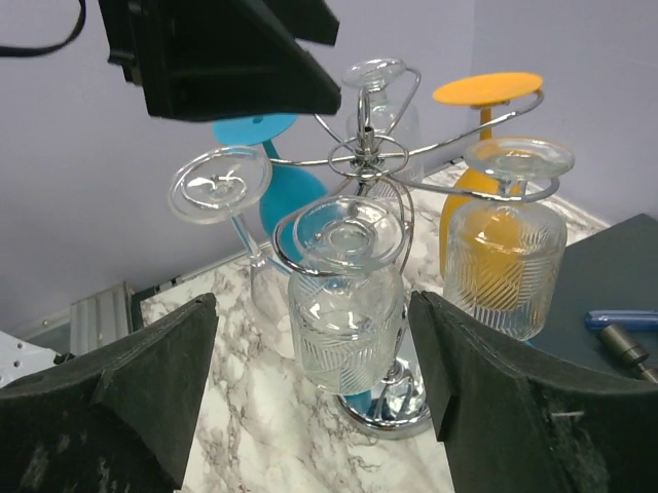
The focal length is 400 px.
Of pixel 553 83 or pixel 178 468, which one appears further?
pixel 553 83

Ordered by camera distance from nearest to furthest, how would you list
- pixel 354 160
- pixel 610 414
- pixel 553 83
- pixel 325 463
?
pixel 610 414 < pixel 354 160 < pixel 325 463 < pixel 553 83

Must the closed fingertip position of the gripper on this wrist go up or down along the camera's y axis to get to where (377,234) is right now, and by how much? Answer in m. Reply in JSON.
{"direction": "up", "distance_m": 0.027}

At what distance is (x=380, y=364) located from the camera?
241mm

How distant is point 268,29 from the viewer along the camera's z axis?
6.36 inches

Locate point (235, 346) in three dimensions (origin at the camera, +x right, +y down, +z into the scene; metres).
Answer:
(-0.138, 0.139, 0.577)

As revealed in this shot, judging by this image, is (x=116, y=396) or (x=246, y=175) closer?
(x=116, y=396)

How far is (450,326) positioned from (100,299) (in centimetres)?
73.4

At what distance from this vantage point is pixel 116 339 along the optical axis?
0.624 m

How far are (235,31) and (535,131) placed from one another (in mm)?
685

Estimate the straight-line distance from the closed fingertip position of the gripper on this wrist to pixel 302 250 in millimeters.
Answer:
52

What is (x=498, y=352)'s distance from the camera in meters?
0.088

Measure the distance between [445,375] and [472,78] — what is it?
28.3cm

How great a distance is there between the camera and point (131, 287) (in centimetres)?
71.9

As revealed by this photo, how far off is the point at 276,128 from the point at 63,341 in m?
0.561

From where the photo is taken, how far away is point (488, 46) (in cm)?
71.9

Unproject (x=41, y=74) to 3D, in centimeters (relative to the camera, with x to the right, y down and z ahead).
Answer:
(-36.1, -21.7, 49.4)

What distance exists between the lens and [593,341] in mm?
449

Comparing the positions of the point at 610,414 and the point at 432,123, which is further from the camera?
the point at 432,123

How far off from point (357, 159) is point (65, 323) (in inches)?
24.51

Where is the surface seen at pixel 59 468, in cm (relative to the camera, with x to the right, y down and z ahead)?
(-4.4, 3.6, 6.5)

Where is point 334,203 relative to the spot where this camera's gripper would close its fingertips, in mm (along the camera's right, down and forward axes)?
(7, -44, 69)

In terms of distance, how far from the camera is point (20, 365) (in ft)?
1.245

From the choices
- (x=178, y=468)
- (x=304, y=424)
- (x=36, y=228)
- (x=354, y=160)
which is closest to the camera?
(x=178, y=468)

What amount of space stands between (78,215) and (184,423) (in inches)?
24.01

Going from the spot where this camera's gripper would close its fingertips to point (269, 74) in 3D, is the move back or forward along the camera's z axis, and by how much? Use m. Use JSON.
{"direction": "forward", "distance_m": 0.028}

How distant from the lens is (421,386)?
0.474 metres
